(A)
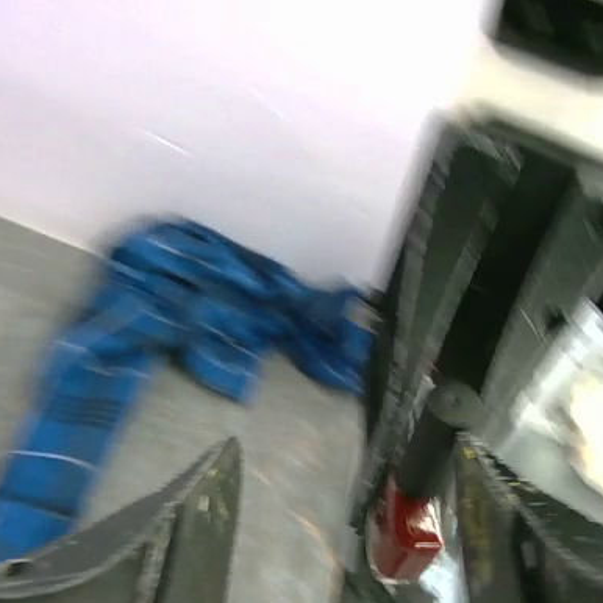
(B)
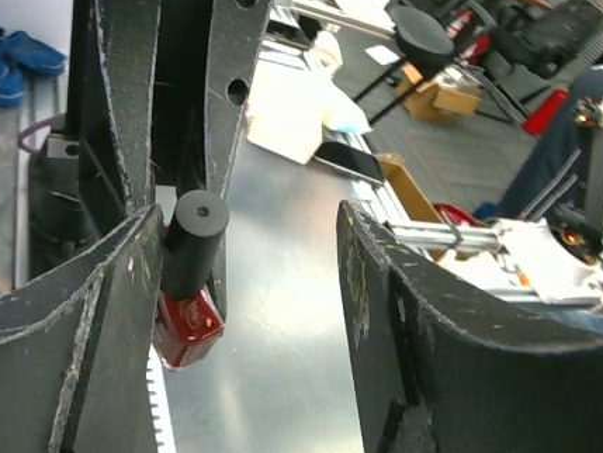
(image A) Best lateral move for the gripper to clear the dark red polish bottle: left.
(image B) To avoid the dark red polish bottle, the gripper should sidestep right.
